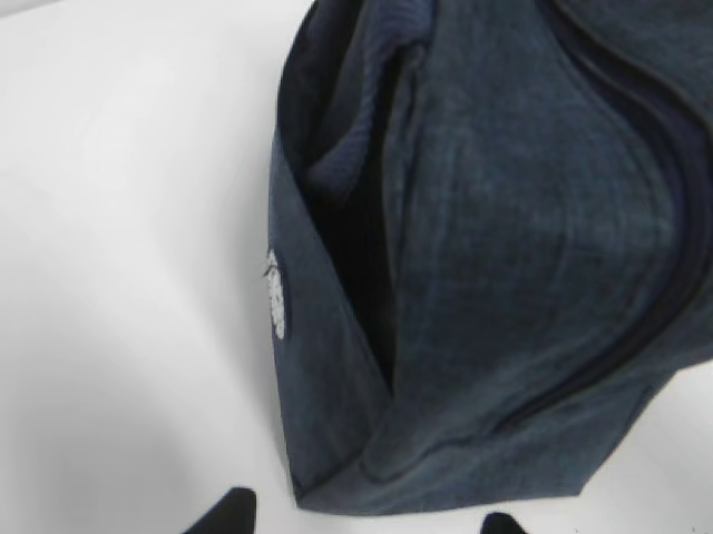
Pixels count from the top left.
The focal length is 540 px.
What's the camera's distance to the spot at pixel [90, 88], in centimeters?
29.2 cm

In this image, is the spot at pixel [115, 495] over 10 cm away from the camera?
yes

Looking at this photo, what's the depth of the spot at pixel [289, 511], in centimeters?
21.6 cm

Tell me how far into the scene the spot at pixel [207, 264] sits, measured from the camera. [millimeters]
259 mm

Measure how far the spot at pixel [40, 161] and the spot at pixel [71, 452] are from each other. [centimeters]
14.2 cm

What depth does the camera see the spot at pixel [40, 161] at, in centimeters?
27.3 cm

